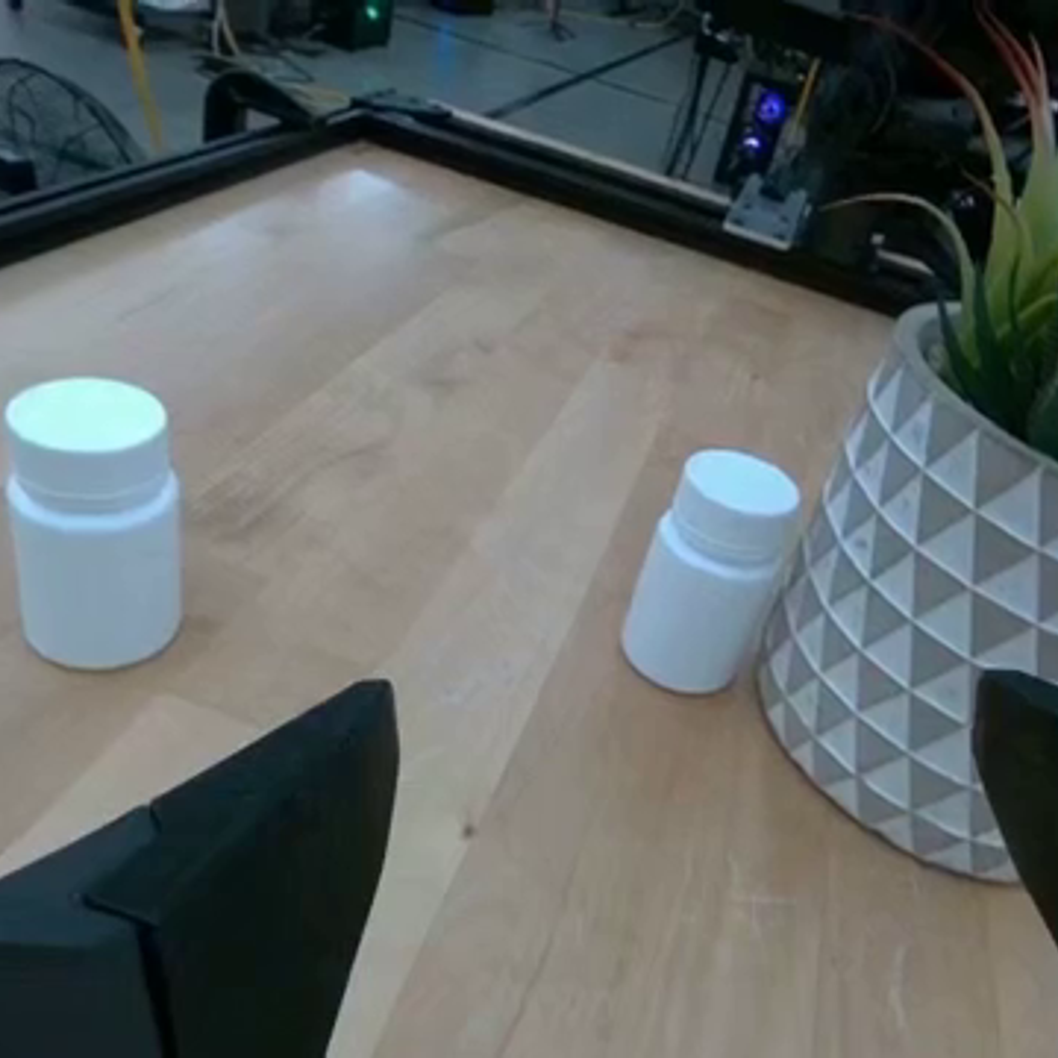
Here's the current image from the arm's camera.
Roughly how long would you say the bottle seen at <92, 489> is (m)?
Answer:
0.077 metres
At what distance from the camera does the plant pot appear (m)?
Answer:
0.229 metres
